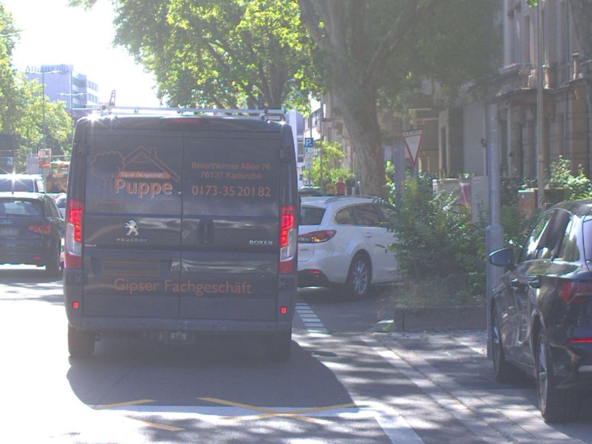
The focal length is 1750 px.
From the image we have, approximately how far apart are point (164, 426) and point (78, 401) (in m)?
1.49

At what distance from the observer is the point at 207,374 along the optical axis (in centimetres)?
1444

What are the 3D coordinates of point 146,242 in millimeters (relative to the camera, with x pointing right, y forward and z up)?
(-1249, 14544, -174)

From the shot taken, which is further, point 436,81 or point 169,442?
point 436,81

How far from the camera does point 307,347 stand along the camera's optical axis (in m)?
17.5

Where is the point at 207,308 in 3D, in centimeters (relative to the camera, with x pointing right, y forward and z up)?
(-74, 1466, -72)

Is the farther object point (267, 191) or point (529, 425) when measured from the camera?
point (267, 191)

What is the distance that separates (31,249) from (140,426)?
1749 centimetres

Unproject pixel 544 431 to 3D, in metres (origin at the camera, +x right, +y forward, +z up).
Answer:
(1.56, 11.12, -1.31)

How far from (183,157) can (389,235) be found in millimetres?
10747

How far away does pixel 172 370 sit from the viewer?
48.9 ft

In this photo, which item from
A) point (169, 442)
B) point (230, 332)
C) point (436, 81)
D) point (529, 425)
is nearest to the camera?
point (169, 442)

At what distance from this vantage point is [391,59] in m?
39.2

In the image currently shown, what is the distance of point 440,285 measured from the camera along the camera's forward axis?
20.2 metres

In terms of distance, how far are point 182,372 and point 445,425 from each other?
3.59 metres

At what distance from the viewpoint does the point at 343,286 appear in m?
24.4

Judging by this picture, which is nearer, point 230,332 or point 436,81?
point 230,332

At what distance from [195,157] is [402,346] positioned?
3998 millimetres

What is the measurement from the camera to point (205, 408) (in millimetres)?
12317

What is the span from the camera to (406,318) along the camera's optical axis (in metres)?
20.3

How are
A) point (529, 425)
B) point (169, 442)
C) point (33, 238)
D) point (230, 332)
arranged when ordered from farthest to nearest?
point (33, 238)
point (230, 332)
point (529, 425)
point (169, 442)

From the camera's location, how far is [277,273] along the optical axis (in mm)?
14657

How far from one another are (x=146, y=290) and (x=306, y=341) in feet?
12.5
